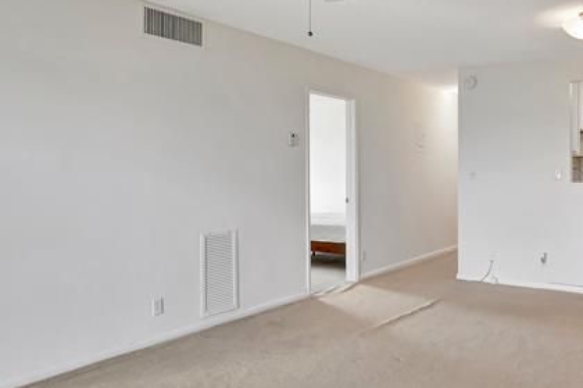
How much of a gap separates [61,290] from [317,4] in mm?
2523

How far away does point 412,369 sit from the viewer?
3146 millimetres

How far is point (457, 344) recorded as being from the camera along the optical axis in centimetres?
354

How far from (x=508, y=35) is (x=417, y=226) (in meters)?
3.12

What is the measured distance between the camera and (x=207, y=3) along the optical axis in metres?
3.76

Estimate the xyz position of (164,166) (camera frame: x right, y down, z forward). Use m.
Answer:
(-0.90, -0.20, 3.94)

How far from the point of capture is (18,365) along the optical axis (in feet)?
10.8

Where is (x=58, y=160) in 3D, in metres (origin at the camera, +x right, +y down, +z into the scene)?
(-1.39, -0.21, 3.42)

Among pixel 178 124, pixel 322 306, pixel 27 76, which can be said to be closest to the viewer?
pixel 27 76

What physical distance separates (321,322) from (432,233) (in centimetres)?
328

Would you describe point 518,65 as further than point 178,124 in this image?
Yes

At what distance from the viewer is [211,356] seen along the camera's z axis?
11.8 ft

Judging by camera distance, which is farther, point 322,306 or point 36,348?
point 322,306

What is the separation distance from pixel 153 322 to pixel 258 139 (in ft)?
5.67

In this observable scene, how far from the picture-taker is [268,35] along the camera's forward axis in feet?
14.9

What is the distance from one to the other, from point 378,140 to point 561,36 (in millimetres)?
2385

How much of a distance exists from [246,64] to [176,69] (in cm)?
70

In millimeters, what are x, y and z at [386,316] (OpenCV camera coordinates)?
(837, 1056, 4296)

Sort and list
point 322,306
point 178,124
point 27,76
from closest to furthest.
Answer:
point 27,76, point 178,124, point 322,306

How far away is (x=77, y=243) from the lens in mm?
3510

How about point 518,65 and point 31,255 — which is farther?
point 518,65

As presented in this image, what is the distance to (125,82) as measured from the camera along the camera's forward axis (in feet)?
12.2

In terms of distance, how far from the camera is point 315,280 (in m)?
5.80
